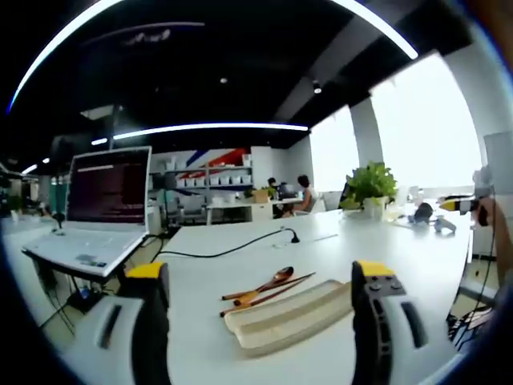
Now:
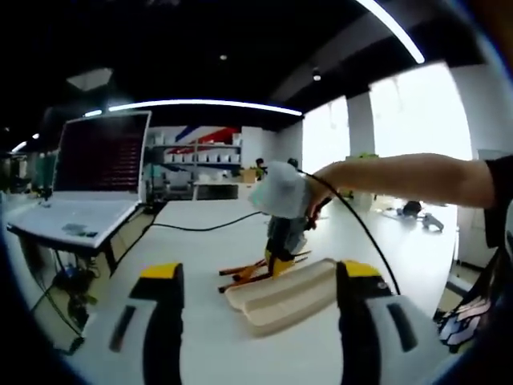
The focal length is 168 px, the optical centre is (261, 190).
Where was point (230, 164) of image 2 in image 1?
[242, 186]
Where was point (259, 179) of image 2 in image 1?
[271, 198]
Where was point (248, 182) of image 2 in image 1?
[260, 202]
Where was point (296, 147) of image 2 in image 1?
[306, 163]
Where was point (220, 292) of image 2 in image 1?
[220, 316]
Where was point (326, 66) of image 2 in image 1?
[325, 77]
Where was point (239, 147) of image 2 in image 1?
[250, 168]
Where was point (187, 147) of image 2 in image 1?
[199, 171]
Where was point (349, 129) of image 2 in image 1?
[355, 139]
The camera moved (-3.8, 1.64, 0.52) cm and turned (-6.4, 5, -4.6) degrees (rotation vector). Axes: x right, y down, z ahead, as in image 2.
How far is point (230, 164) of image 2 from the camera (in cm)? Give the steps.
Match in image 1: (242, 186)
Lens distortion: small
With the camera's turn undone = (242, 186) rotated by (6.4, -5, 4.6) degrees = (228, 165)
Disparity in x = 228 − 230 = -2 px, too small to triangulate
Estimated depth ≈ 504.7 cm
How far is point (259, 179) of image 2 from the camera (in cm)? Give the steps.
Match in image 1: (271, 198)
Lens distortion: small
With the camera's turn undone = (271, 198) rotated by (6.4, -5, 4.6) degrees = (256, 179)
Disparity in x = 256 − 259 = -3 px, too small to triangulate
Estimated depth ≈ 345.8 cm
